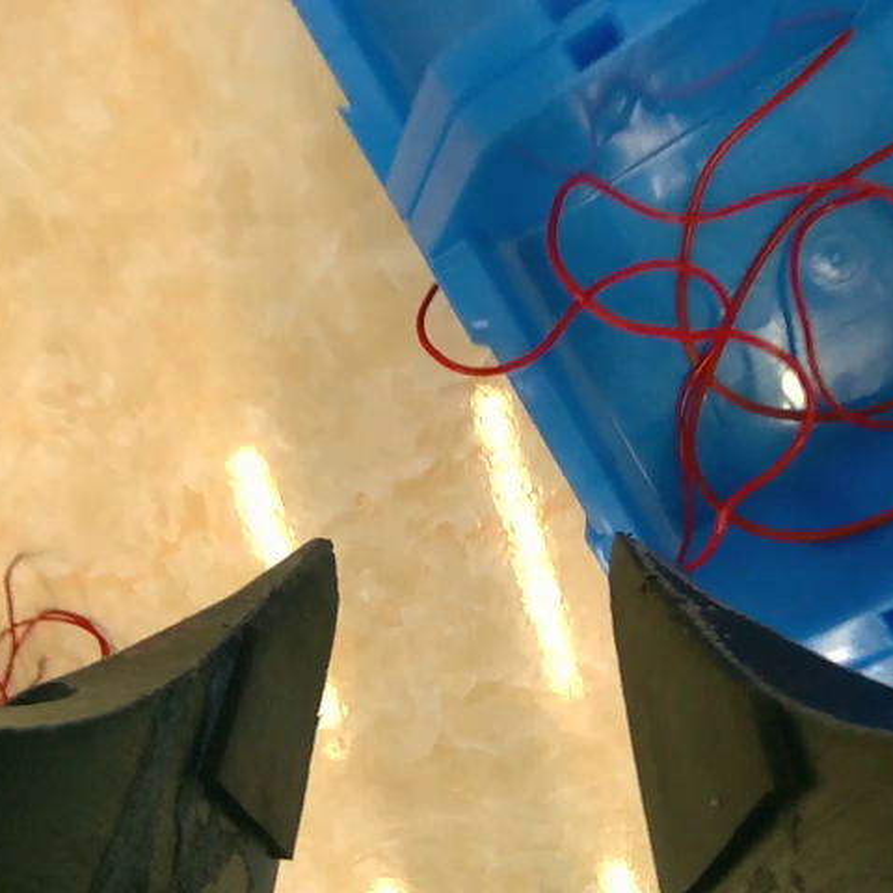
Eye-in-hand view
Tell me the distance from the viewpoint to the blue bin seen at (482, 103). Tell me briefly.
Estimated at 158 mm.
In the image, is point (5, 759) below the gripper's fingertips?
Yes.
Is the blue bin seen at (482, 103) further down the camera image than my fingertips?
No.
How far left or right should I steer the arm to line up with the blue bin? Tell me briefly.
Roughly 2 mm to the right.
